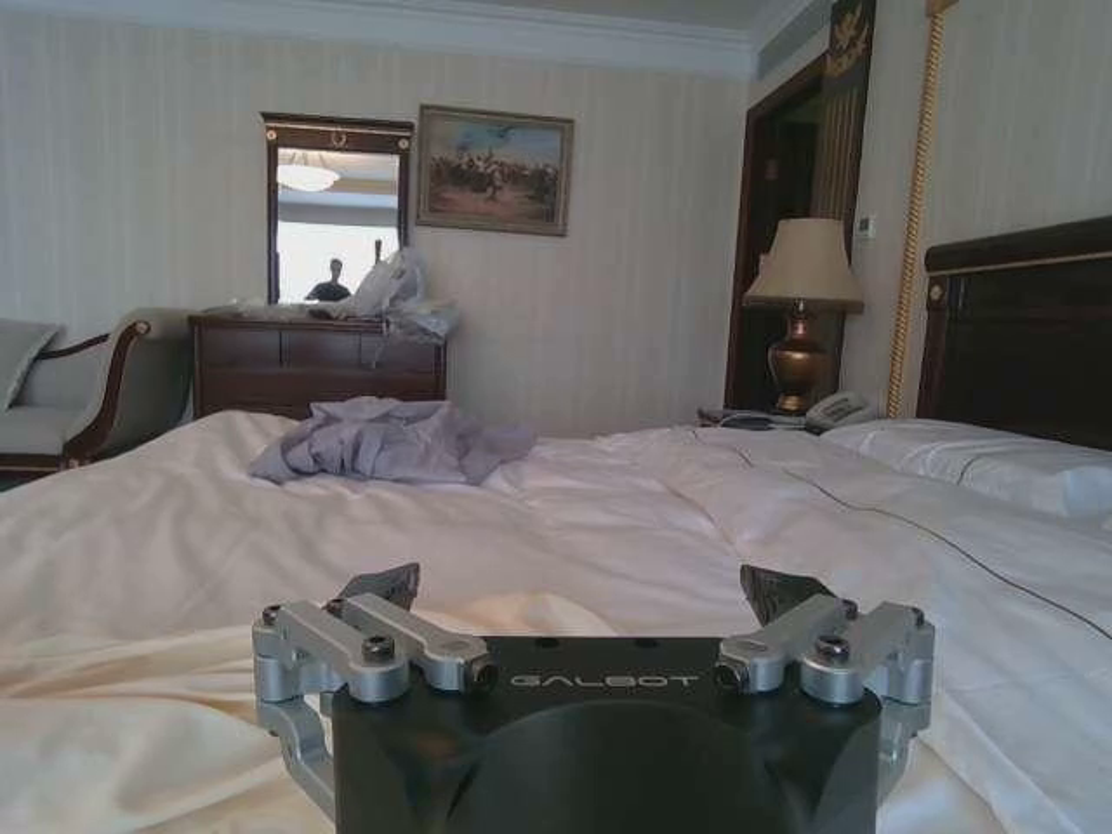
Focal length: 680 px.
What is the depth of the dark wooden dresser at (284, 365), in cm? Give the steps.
True size ≈ 111.6 cm
Edges: (194, 364), (443, 368)
Size in the image = √((443 - 194)² + (368 - 364)²) = 249 px
Depth = focal length · true size / size in the image = 680 · 111.6 / 249 = 304.8 cm
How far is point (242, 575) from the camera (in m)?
0.729
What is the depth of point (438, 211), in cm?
356.1
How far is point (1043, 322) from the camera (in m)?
1.694
